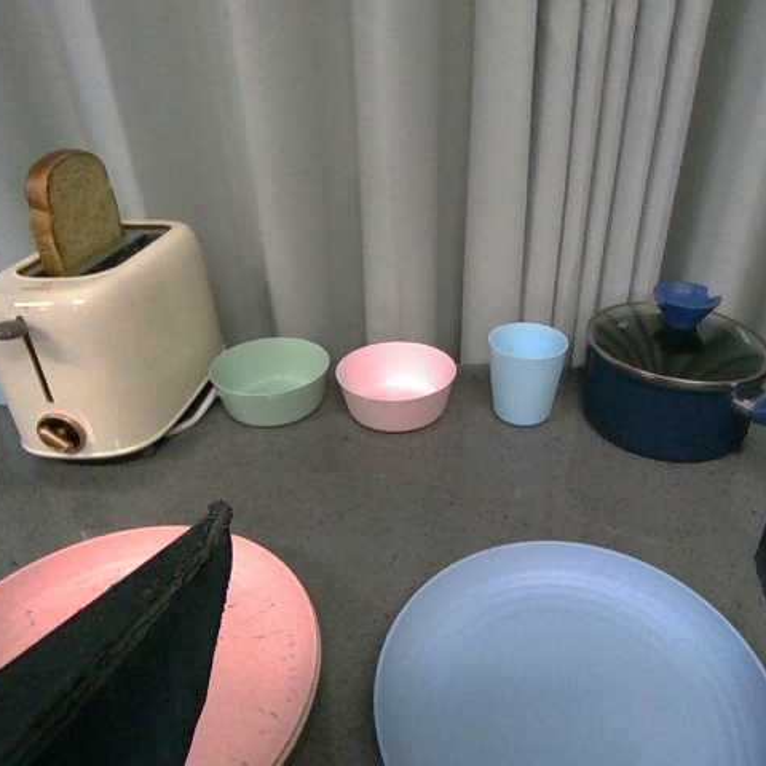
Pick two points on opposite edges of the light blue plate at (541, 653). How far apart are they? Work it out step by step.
Physical size ≈ 21.9 cm
Edges: (382, 653), (754, 653)
Size in pixels = 754 − 382 = 372 px
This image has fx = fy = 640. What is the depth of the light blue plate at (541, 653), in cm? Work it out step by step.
Depth = focal length × physical size ÷ size in pixels = 640 × 21.9 ÷ 372 = 37.7 cm
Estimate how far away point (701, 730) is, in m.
0.353
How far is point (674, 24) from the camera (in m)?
0.548
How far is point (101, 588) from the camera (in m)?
0.420
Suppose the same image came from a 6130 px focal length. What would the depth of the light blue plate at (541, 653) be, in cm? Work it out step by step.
Depth = focal length × physical size ÷ size in pixels = 6130 × 21.9 ÷ 372 = 360.9 cm
